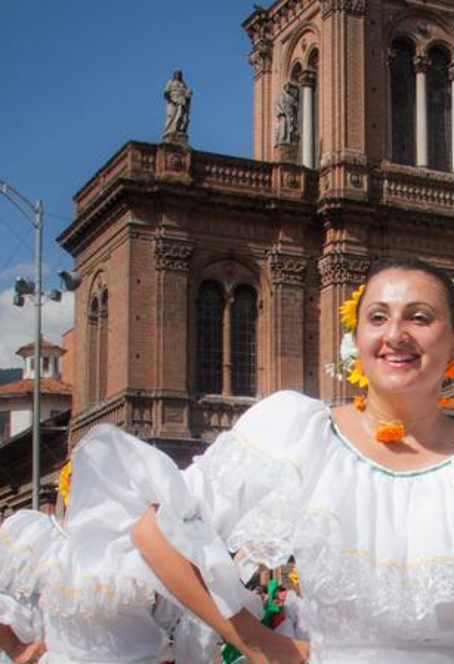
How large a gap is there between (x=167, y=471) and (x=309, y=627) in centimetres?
60

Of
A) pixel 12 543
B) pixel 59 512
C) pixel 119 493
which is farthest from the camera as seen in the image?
pixel 59 512

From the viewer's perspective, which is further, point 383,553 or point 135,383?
point 135,383

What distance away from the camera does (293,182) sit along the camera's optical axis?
37.7 meters

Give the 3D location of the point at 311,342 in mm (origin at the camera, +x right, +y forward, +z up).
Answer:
(2246, 37181, -274)

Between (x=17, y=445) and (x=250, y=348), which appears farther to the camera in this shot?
(x=17, y=445)

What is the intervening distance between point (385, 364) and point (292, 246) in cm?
3369

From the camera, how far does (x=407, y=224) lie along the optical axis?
38309 millimetres

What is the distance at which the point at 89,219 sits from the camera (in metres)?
38.1

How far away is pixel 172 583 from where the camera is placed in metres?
3.66

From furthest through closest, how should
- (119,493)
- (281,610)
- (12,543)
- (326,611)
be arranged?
(12,543)
(281,610)
(119,493)
(326,611)

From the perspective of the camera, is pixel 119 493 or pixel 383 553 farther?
pixel 119 493

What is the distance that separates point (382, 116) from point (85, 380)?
36.6 ft

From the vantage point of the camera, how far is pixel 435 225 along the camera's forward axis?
38.5m

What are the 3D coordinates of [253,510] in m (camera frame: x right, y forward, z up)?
(0.07, 3.65, -0.46)

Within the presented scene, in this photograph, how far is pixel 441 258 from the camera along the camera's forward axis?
3883cm

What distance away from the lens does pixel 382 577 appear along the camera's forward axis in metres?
3.45

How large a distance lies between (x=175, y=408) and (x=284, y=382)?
3122mm

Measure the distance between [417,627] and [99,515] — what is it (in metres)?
1.20

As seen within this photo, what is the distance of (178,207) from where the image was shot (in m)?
36.3

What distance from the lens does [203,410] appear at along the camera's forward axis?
35731mm

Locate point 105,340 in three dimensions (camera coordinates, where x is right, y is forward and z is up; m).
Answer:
(-3.30, 38.33, -0.23)

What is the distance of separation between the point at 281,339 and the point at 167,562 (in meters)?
33.0
